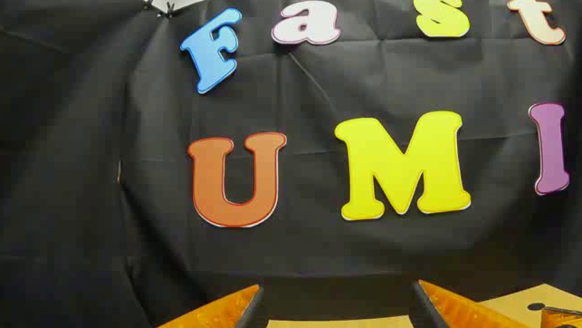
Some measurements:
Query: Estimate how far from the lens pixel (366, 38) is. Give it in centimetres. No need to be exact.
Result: 76 centimetres
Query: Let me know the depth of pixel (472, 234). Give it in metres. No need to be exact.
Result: 0.58 metres
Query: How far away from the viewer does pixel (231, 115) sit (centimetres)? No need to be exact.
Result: 81 centimetres
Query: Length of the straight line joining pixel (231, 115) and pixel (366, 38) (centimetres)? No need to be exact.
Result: 47 centimetres
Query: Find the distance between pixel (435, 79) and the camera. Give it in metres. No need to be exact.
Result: 0.67 metres
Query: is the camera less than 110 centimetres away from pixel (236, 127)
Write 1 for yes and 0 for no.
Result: 1
